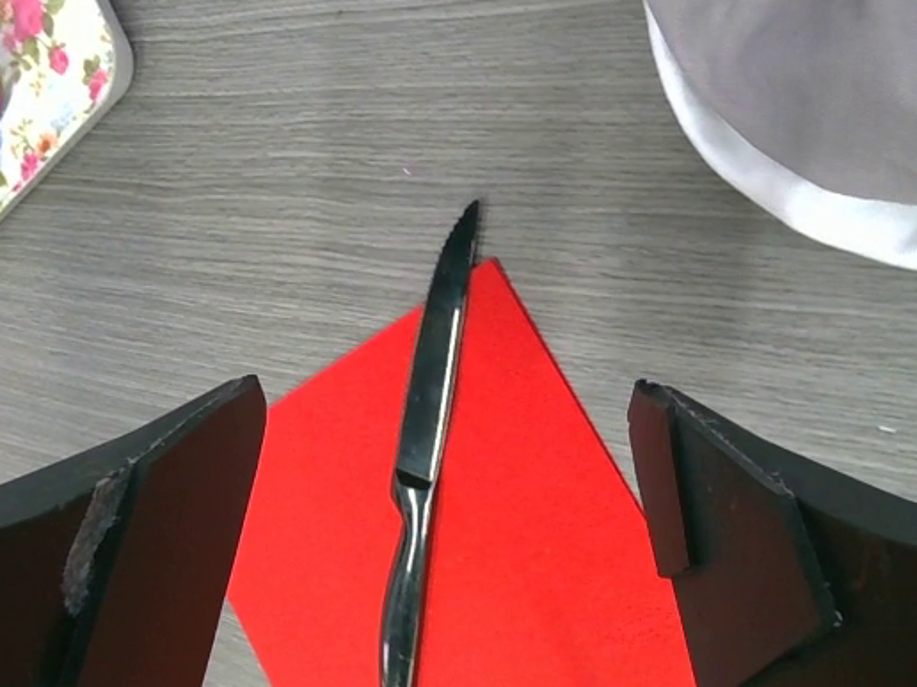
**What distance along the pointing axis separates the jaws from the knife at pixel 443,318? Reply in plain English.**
I'd say 0.080 m.

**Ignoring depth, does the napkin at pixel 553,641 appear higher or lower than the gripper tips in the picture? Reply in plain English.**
The napkin at pixel 553,641 is lower in the picture.

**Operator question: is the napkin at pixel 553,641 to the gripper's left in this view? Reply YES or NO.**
NO

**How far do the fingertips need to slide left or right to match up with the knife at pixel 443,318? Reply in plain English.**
Should be 0.003 m to the left.

